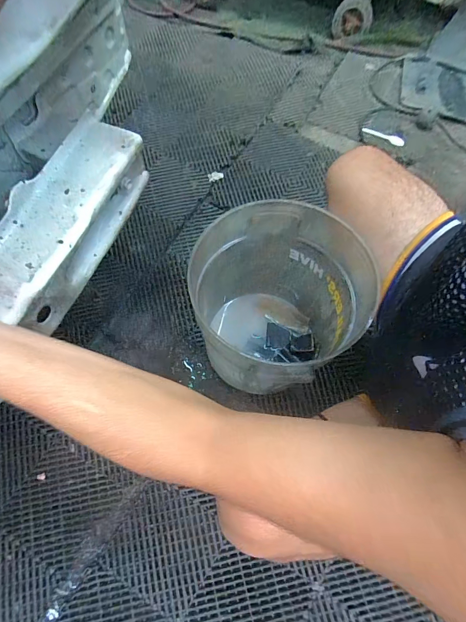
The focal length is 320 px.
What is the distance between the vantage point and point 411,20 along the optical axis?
52.04 inches

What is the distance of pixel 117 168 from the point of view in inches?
15.97

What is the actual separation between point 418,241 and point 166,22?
4.584 ft

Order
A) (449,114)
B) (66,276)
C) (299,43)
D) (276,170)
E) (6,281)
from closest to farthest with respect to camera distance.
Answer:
(6,281) → (66,276) → (276,170) → (449,114) → (299,43)

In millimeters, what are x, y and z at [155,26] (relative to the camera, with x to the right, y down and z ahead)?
(-305, -1032, 1384)

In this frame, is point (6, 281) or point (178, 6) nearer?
point (6, 281)

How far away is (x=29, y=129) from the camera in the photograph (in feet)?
1.398

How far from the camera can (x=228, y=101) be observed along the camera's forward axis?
47.37 inches

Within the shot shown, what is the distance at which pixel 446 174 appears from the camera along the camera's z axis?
1.097m

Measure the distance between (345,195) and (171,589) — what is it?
2.648 ft

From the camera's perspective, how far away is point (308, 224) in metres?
0.632

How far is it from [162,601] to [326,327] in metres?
0.650

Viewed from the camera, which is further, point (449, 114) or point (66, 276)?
point (449, 114)

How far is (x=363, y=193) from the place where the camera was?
0.594 meters

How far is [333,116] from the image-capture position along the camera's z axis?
117.5cm

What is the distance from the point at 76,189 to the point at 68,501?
0.610 m

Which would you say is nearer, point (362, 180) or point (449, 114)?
point (362, 180)

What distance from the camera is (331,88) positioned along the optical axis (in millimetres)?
1243

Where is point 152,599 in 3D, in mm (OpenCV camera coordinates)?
(-158, 569, 520)

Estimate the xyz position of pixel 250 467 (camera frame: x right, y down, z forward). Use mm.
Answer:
(12, 112, 206)

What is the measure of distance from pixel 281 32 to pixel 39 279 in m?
1.437

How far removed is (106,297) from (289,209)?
50.7 cm

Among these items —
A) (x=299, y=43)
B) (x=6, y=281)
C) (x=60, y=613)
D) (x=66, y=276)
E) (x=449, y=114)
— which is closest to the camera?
(x=6, y=281)
